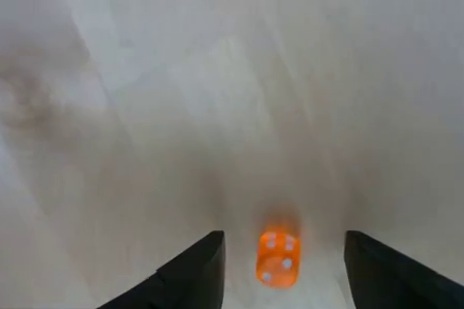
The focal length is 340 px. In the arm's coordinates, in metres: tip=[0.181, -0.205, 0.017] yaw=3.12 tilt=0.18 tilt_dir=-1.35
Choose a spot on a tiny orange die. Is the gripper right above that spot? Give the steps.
Tiny orange die: pixel (277, 256)
Spot straight below the gripper: (281, 245)
Gap right in the image ≈ -0.002 m
Gap up in the image ≈ -0.002 m
Image right, in the arm's axes = (cos(yaw), sin(yaw)) = (cos(3.12), sin(3.12)) = (-1.000, 0.022)
Image up, in the arm's axes = (-sin(yaw), cos(yaw)) = (-0.022, -1.000)
Move = gap right × image right + gap up × image up = -0.002 × (-1.000, 0.022) + (-0.002) × (-0.022, -1.000) = (0.002, 0.002) m
New position = tip + move = (0.181, -0.205) + (0.002, 0.002) = (0.183, -0.203) m
Distance to move = √(0.002² + 0.002²) = 0.003 m
Lined up (within 0.02 m)? 0.003 < 0.02, so yes
